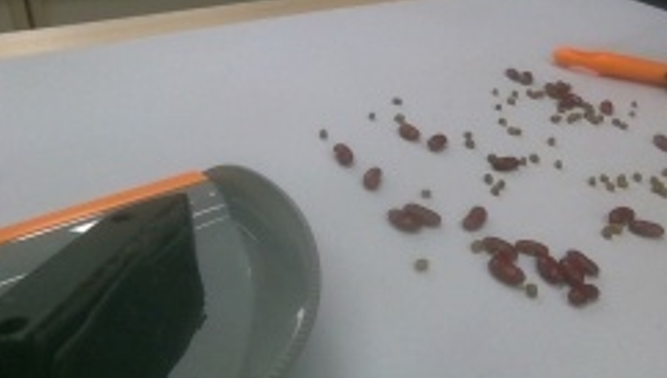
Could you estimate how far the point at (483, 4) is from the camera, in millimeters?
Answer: 554 millimeters
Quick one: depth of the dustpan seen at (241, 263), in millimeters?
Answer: 232 millimeters
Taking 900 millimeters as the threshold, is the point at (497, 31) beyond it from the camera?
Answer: no
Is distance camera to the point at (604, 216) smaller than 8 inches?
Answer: no
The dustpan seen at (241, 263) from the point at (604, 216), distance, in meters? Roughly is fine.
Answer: 0.17 meters
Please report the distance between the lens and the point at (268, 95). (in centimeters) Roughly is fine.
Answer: 36 centimeters
